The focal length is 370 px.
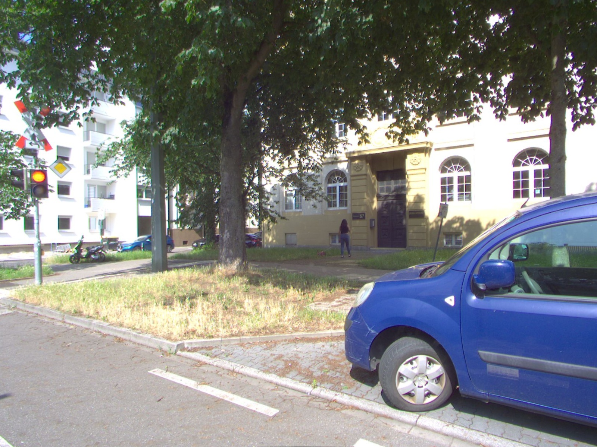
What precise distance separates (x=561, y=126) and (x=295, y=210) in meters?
18.9

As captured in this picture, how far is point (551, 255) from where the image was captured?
257cm

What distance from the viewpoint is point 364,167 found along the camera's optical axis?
20588 millimetres

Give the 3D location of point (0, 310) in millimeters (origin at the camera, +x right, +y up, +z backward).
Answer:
(-5660, -1586, -6952)

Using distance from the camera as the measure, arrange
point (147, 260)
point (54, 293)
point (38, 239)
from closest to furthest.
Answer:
point (54, 293), point (147, 260), point (38, 239)

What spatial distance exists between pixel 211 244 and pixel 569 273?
24841mm

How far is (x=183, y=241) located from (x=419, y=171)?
26878mm

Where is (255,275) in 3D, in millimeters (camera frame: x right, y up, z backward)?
(-1112, -1283, -9430)

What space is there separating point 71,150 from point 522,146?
33083mm

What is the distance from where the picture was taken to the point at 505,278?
8.35 ft

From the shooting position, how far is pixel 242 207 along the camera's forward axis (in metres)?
10.0

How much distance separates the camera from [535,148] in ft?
54.7

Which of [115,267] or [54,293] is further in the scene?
[115,267]

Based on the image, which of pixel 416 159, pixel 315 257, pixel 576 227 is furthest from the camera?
pixel 416 159

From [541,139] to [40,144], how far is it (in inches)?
747

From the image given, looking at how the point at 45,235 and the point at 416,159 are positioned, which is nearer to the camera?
the point at 416,159

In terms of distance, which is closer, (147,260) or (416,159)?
(147,260)

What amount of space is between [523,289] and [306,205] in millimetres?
20548

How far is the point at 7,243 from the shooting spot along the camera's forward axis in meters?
27.0

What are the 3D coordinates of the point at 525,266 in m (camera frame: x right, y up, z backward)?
(1.60, -0.29, -2.57)

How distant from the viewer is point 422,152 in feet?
61.5

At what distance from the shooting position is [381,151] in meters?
19.8

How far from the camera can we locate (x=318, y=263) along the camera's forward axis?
13527 mm
